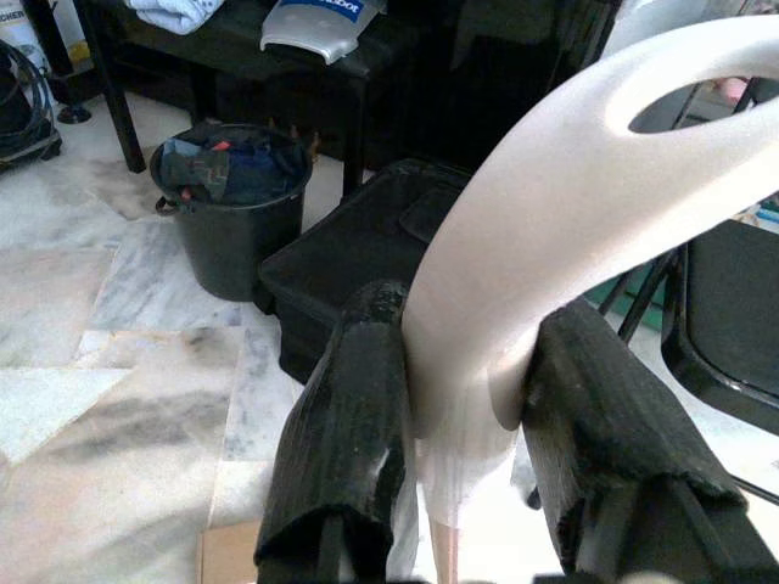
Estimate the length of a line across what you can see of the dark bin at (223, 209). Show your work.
Actual size: about 26.3 cm
Opposite edges: (161, 198), (301, 223)
Size in the image = sqrt((301 - 161)^2 + (223 - 198)^2) = 142 px
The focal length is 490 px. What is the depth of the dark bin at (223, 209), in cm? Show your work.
Depth = focal length * actual size / size in the image = 490 * 26.3 / 142 = 90.8 cm
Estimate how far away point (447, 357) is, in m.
0.068
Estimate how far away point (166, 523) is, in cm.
72.5
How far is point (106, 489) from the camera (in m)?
0.743
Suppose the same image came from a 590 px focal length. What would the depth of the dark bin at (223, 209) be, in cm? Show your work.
Depth = focal length * actual size / size in the image = 590 * 26.3 / 142 = 109.3 cm
